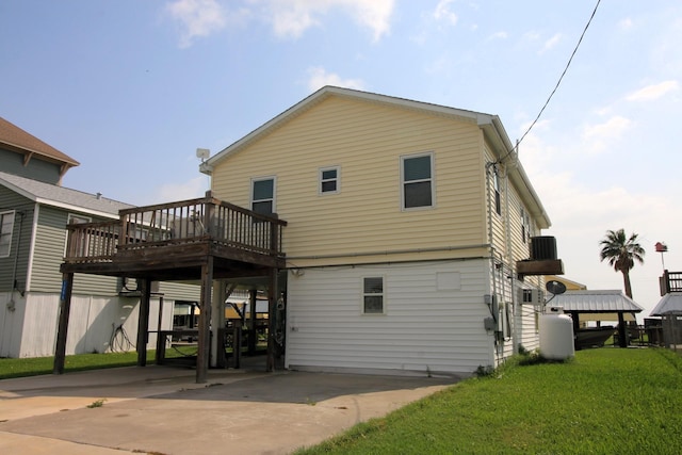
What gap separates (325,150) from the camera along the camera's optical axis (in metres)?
13.0

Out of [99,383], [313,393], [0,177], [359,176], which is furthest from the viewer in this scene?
[0,177]

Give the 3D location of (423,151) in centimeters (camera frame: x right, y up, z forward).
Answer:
(191, 175, 1170)

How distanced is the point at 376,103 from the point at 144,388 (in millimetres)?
8166

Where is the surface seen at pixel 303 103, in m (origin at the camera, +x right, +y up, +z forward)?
(-0.99, 3.25, 13.27)

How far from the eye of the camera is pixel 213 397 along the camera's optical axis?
8320mm

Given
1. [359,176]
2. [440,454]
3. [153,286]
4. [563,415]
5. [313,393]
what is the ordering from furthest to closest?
1. [153,286]
2. [359,176]
3. [313,393]
4. [563,415]
5. [440,454]

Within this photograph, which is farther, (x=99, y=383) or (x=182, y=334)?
(x=182, y=334)

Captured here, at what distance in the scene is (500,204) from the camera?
501 inches

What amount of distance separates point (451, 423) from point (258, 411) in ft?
9.17

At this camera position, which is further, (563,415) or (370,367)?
(370,367)

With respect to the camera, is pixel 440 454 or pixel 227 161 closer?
pixel 440 454

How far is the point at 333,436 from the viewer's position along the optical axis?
18.5 feet

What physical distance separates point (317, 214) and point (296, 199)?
77 centimetres

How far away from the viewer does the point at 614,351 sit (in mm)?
18281

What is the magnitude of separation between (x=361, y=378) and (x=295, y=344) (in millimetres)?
2256

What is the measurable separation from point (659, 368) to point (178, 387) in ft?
32.1

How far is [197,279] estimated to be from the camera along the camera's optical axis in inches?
571

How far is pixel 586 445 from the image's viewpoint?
4770 millimetres

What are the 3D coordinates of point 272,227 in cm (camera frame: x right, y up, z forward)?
(-171, 0, 1255)

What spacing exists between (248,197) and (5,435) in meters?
8.78

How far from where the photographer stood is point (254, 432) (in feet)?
19.5

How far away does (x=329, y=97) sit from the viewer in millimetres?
13211
